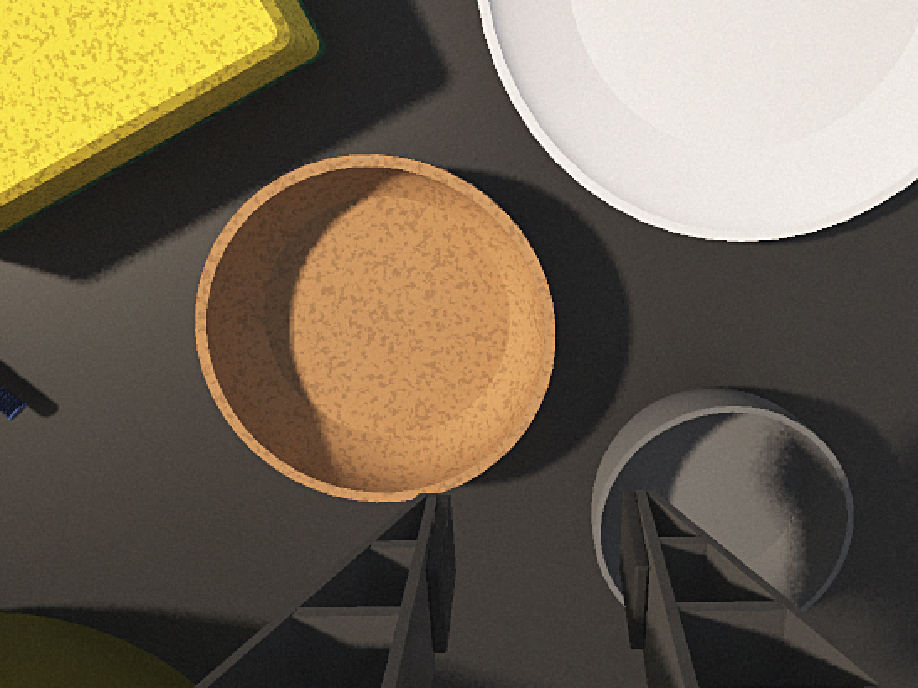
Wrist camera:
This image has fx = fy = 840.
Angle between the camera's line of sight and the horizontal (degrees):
74°
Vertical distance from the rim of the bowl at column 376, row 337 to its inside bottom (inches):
0.7 inches
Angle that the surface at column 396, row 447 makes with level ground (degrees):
45°
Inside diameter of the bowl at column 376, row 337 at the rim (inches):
3.2 inches
